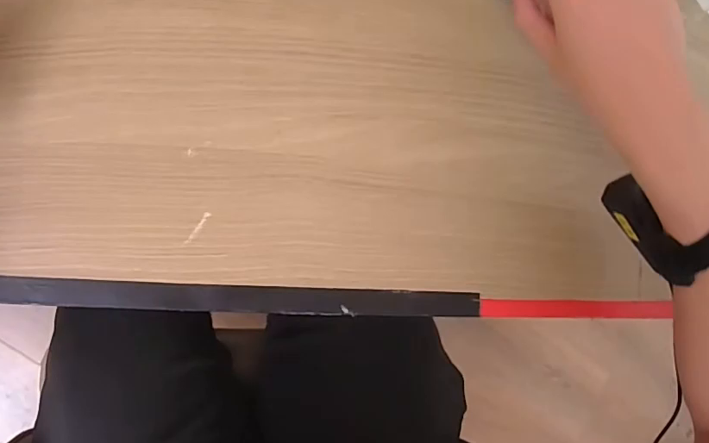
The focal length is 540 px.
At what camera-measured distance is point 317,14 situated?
30.9cm

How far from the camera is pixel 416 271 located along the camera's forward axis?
322 millimetres

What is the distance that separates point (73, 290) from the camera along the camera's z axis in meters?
0.258

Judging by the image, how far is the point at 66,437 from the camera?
397 mm

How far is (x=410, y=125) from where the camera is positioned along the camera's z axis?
0.324 meters

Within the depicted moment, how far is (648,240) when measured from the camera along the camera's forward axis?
301 millimetres

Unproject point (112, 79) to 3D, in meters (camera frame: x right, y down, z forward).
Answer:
(-0.132, -0.083, 0.270)

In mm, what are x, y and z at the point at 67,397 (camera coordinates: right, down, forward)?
(-259, 157, 415)

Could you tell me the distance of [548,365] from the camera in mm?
1238

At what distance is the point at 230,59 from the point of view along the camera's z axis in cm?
29.1

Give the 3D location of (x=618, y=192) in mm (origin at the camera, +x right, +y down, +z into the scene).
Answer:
(176, -23, 325)

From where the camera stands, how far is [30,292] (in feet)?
0.816
